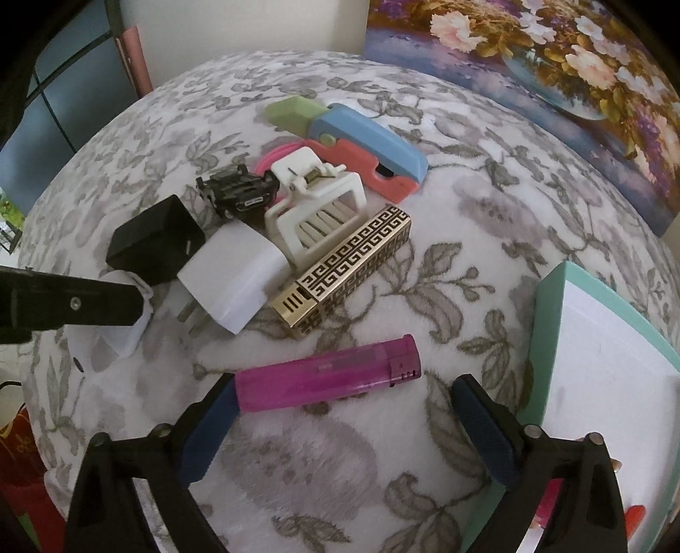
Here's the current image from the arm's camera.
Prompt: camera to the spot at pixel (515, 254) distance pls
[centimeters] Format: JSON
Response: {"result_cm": 13.9}

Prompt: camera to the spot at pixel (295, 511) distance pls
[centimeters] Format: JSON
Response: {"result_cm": 8.7}

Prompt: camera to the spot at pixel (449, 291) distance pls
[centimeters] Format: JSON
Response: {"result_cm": 12.9}

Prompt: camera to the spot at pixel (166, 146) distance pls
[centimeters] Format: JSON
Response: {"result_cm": 20.0}

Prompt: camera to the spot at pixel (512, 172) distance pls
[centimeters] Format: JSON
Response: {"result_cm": 17.2}

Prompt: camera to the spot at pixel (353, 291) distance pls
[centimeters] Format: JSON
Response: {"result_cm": 13.0}

